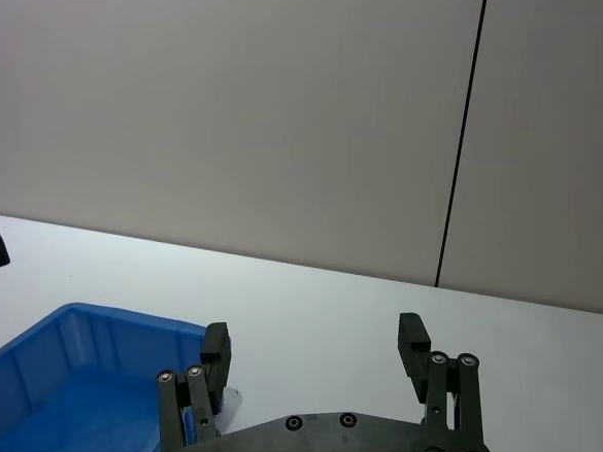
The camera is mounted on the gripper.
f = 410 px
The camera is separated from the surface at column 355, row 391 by 39.8 cm.
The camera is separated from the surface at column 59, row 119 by 65.2 cm.
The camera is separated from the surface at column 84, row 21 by 57.1 cm.
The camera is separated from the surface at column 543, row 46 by 43.2 cm.
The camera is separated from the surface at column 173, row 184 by 64.1 cm.
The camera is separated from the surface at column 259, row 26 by 52.0 cm.
